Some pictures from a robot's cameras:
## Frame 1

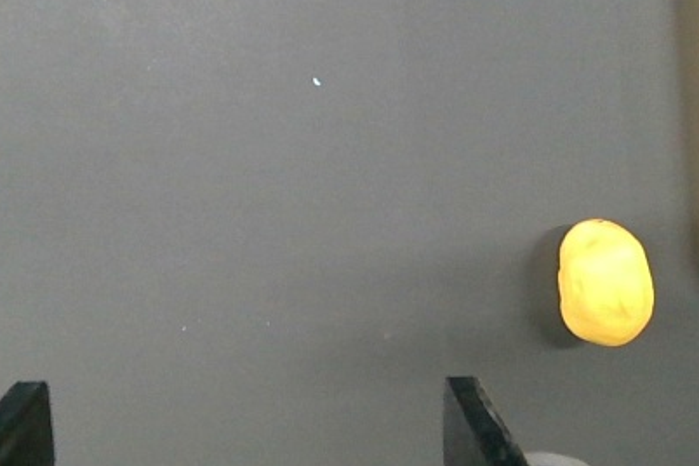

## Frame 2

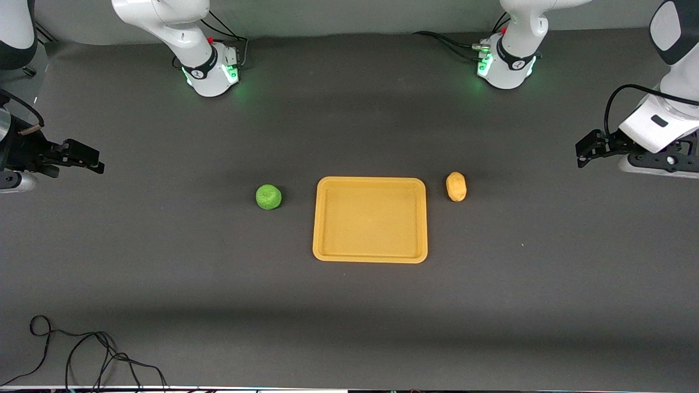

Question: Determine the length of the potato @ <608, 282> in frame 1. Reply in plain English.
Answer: Roughly 3.5 inches at its longest.

